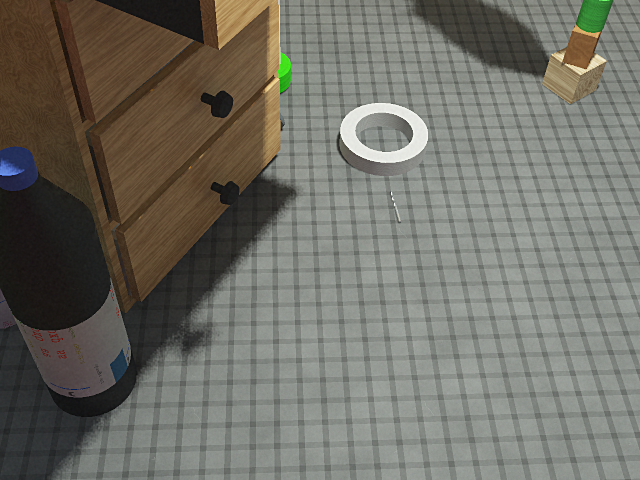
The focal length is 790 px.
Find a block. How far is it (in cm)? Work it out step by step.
Location: (581, 47)
Opposite edges: (575, 65), (586, 32)
Apparent size = √((586 − 575)² + (65 − 32)²) = 35 px
Real size ≈ 4.9 cm
Distance from the camera = focal length × real size ÷ apparent size = 790 × 4.9 ÷ 35 = 110.6 cm
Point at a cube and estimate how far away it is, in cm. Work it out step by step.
Location: (572, 77)
Opposite edges: (548, 65), (597, 83)
Apparent size = √((597 − 548)² + (83 − 65)²) = 52 px
Real size ≈ 7.4 cm
Distance from the camera = focal length × real size ÷ apparent size = 790 × 7.4 ÷ 52 = 112.4 cm
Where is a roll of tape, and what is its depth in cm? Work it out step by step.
Location: (378, 158)
Opposite edges: (340, 139), (427, 139)
Apparent size = 427 − 340 = 87 px
Real size ≈ 11.3 cm
Distance from the camera = focal length × real size ÷ apparent size = 790 × 11.3 ÷ 87 = 102.6 cm
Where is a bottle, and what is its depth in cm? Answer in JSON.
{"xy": [61, 290], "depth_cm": 63.0}
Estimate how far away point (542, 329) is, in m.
0.866
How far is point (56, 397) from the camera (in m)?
0.768
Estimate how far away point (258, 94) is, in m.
0.912
